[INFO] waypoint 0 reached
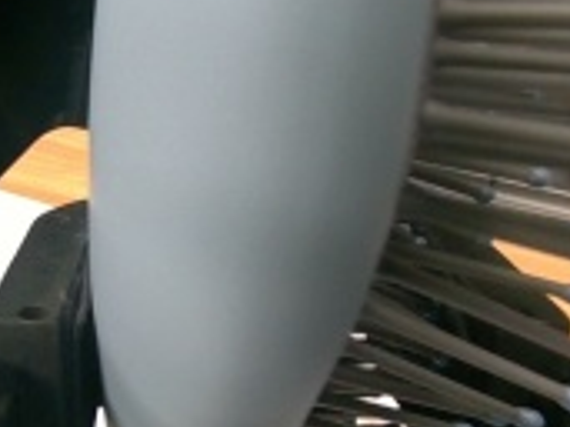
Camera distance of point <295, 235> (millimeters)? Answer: Approximately 55mm
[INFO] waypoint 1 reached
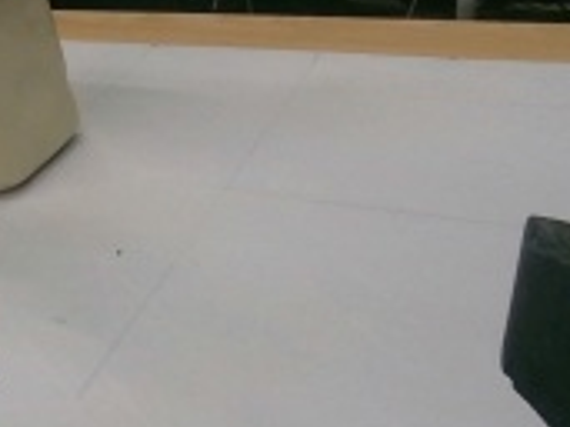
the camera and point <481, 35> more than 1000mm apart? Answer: No
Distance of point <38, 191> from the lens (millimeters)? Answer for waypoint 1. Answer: Approximately 365mm
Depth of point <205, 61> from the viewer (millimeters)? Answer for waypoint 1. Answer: Approximately 473mm
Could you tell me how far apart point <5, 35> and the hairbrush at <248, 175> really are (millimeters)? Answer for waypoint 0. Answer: Approximately 1500mm
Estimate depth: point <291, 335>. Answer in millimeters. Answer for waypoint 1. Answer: Approximately 273mm
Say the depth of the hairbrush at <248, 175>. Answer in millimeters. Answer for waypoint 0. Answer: Approximately 53mm
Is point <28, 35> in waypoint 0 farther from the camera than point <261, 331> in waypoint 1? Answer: Yes
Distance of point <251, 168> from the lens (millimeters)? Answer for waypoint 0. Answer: Approximately 53mm
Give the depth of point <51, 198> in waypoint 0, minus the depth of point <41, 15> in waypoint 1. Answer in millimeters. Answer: 203mm
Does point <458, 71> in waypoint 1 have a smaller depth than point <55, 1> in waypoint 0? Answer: Yes
